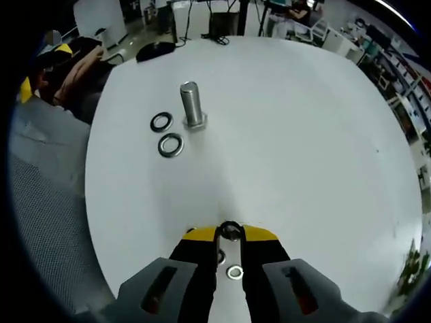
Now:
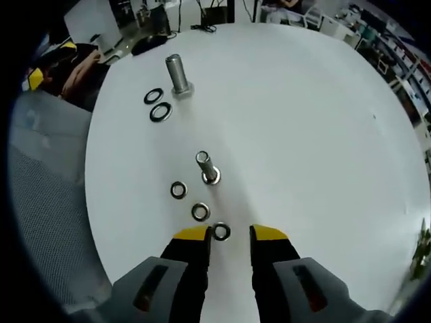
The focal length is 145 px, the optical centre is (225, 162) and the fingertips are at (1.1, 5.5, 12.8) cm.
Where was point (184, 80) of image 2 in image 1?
[198, 112]
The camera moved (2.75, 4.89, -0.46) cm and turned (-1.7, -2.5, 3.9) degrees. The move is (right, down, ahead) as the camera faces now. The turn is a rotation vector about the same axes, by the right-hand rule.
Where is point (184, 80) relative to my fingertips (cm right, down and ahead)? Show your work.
In image 1: (198, 112)
Lens distortion: too large to triangulate
Estimated depth ~ 16.7 cm
Right of the camera ~ -5.6 cm
Down from the camera ~ -11.1 cm
From the fingertips = (right, down, depth) - fingertips = (-5.6, -11.1, 16.7) - (1.1, 5.5, 12.8) = (-6.7, -16.6, 3.9) cm
Would the fingertips close on that exact spot? no
